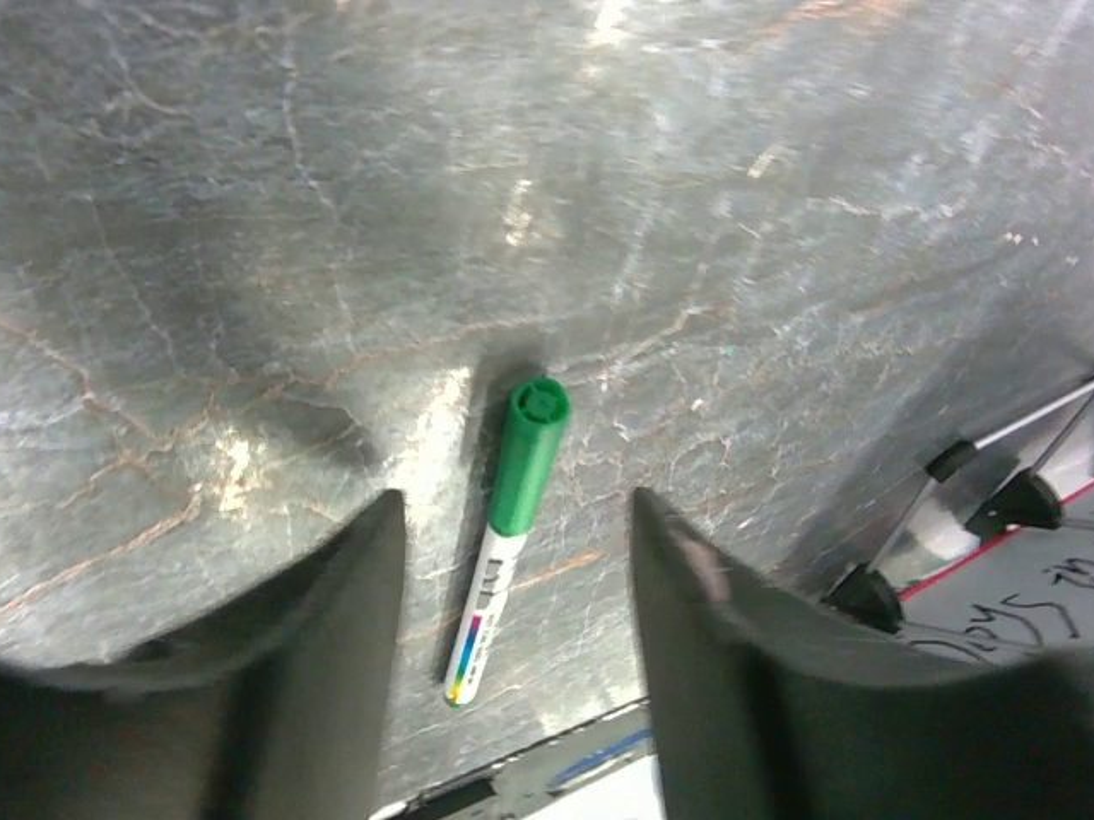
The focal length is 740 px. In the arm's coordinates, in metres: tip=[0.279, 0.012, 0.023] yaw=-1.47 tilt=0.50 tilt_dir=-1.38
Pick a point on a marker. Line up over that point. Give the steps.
Marker: at (537, 417)
Going straight down, the gripper lands at: (476, 443)
Offset right in the picture ≈ 0.011 m
Offset up in the picture ≈ 0.010 m
Picture right, in the arm's axes = (cos(yaw), sin(yaw)) = (cos(-1.47), sin(-1.47)) = (0.101, -0.995)
Picture up, in the arm's axes = (-sin(yaw), cos(yaw)) = (0.995, 0.101)
Move = offset right × picture right + offset up × picture up = 0.011 × (0.101, -0.995) + 0.010 × (0.995, 0.101) = (0.011, -0.010) m
Goal = tip + move = (0.279, 0.012) + (0.011, -0.010) = (0.290, 0.002) m
Length of the move = √(0.011² + (-0.010)²) = 0.015 m
Lined up to begin with (within 0.02 m)? 0.015 < 0.02, so yes
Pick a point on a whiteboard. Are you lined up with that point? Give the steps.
Whiteboard: at (1055, 588)
Going straight down, the gripper lands at: (476, 443)
Offset right in the picture ≈ 0.324 m
Offset up in the picture ≈ -0.258 m
Picture right, in the arm's axes = (cos(yaw), sin(yaw)) = (cos(-1.47), sin(-1.47)) = (0.101, -0.995)
Picture up, in the arm's axes = (-sin(yaw), cos(yaw)) = (0.995, 0.101)
Move = offset right × picture right + offset up × picture up = 0.324 × (0.101, -0.995) + (-0.258) × (0.995, 0.101) = (-0.224, -0.348) m
Goal = tip + move = (0.279, 0.012) + (-0.224, -0.348) = (0.055, -0.336) m
Length of the move = √((-0.224)² + (-0.348)²) = 0.414 m
Lined up (within 0.02 m)? 0.414 ≥ 0.02, so no
